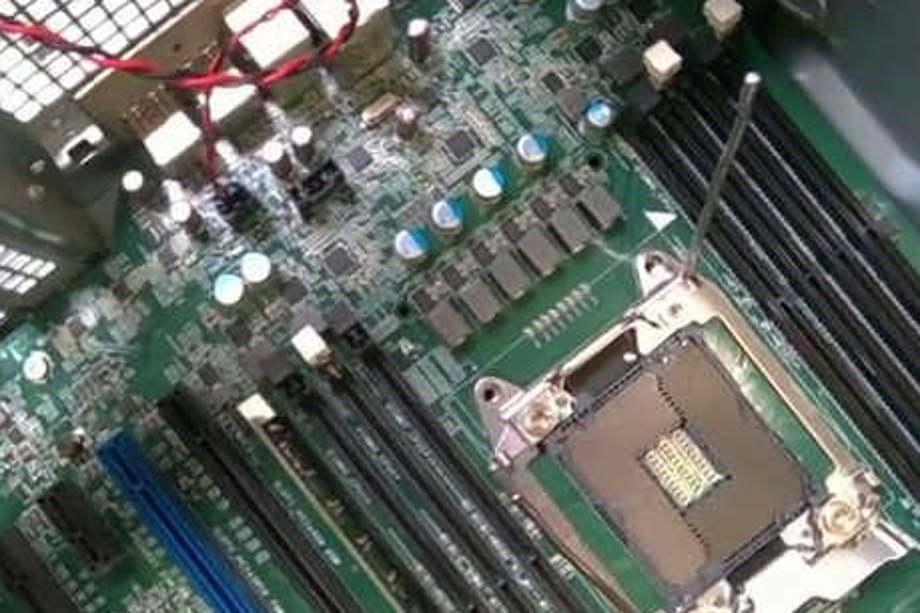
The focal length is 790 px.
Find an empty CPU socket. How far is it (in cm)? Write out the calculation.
Position in the image: (684, 465)
Edge pixels: (616, 382), (749, 556)
Apparent size = sqrt((749 - 616)^2 + (556 - 382)^2) = 219 px
True size ≈ 5.8 cm
Depth = focal length * true size / apparent size = 790 * 5.8 / 219 = 20.9 cm
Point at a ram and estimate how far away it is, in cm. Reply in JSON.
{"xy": [343, 521], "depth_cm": 21.4}
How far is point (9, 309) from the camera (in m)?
0.208
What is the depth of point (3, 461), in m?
0.217
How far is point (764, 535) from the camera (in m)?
0.210
